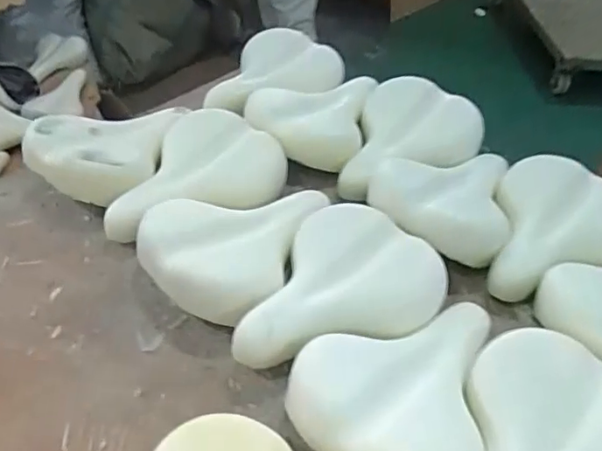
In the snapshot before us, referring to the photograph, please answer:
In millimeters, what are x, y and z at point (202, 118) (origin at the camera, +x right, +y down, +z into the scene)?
(-157, -171, 904)

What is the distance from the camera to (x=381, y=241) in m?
0.72

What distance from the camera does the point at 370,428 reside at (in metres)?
0.51

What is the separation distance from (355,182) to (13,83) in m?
1.21

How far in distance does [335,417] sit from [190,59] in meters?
1.93

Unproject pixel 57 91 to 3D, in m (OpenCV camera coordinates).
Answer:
(-0.692, -0.381, 1.613)

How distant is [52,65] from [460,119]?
1.40 m

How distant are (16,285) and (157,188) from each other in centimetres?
22.1

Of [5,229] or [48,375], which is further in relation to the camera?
[5,229]

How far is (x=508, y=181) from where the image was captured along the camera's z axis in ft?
2.73

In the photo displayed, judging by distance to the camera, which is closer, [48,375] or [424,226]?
[48,375]

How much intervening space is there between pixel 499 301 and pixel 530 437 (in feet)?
0.74

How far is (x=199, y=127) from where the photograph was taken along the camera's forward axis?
892mm

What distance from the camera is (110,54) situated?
7.047 feet

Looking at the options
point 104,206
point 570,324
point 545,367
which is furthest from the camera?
point 104,206

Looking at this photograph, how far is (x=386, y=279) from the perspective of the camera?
26.50 inches

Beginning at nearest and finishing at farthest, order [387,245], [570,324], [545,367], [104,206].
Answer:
1. [545,367]
2. [570,324]
3. [387,245]
4. [104,206]

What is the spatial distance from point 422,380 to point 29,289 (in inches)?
19.01

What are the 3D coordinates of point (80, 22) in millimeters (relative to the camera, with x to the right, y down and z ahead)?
(-801, -741, 2068)

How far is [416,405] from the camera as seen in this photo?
542 millimetres

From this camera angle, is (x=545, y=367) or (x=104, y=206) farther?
(x=104, y=206)

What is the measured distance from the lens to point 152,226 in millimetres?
724

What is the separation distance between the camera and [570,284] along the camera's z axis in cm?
65.9
